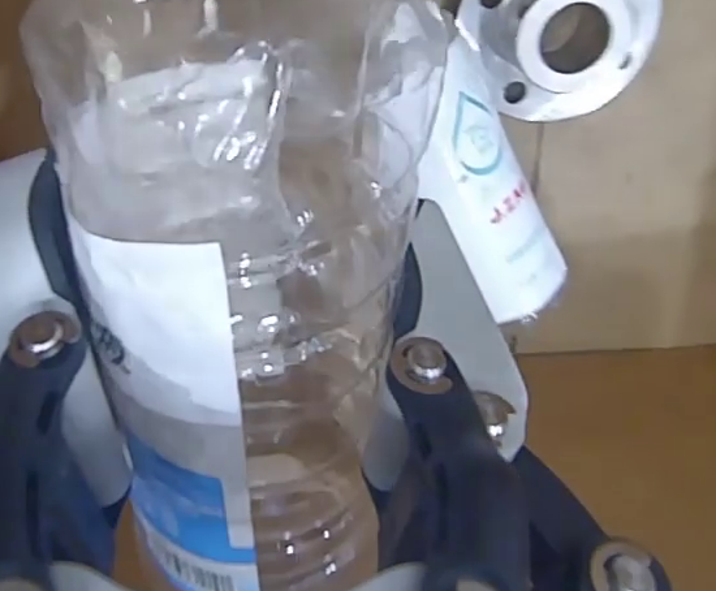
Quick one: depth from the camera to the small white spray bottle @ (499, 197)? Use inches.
7 inches
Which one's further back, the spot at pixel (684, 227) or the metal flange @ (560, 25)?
the spot at pixel (684, 227)
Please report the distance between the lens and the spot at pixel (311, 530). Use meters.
0.13 meters
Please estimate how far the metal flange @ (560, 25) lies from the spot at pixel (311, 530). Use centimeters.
15 centimeters
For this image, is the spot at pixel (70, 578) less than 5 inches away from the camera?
yes
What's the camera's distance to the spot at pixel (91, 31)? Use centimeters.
7 centimeters
